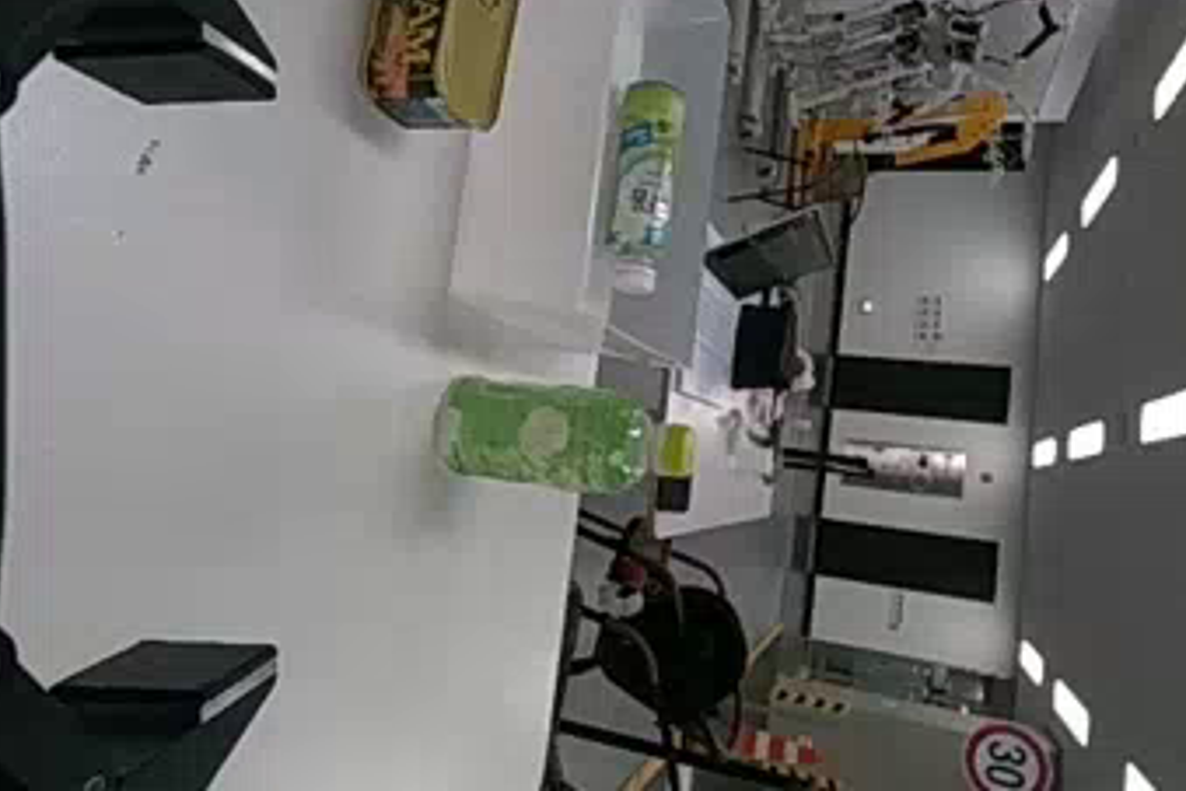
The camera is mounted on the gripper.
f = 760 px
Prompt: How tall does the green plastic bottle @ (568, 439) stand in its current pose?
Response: Its top is 12 centimetres up.

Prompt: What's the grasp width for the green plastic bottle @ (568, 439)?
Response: About 6 centimetres, judging by the image.

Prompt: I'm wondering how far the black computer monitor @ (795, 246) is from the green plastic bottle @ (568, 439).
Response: approx 111 centimetres

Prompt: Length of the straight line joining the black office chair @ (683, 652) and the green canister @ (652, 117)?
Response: That's roughly 140 centimetres.

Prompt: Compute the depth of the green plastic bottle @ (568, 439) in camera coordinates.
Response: Roughly 44 centimetres from the viewpoint.

